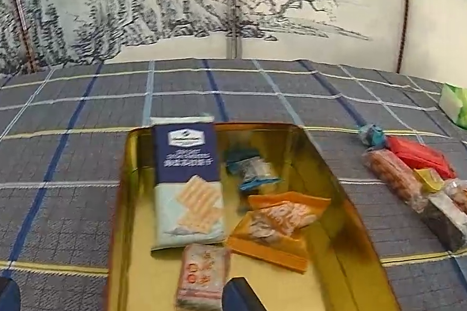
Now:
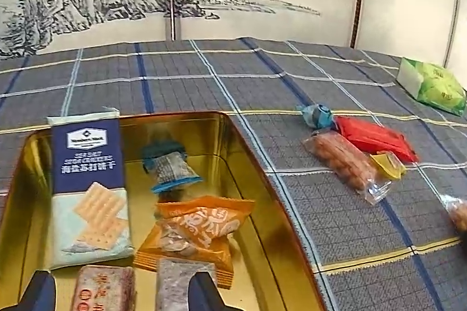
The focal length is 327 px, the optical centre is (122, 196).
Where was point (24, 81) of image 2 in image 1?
[101, 87]
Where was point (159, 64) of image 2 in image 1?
[228, 80]
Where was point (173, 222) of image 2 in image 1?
[261, 213]
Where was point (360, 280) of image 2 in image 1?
[408, 273]
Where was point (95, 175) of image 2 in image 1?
[194, 169]
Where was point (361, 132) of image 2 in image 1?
[408, 150]
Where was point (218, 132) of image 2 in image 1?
[291, 142]
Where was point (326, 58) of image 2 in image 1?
[376, 82]
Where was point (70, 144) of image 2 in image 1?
[171, 141]
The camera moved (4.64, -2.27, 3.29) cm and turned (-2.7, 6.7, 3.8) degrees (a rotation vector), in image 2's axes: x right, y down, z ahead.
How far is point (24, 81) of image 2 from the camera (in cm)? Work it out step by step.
Match in image 1: (101, 87)
Lens distortion: too large to triangulate
Estimated depth ≈ 48.8 cm
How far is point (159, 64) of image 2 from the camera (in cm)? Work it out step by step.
Match in image 1: (228, 80)
Lens distortion: too large to triangulate
Estimated depth ≈ 48.2 cm
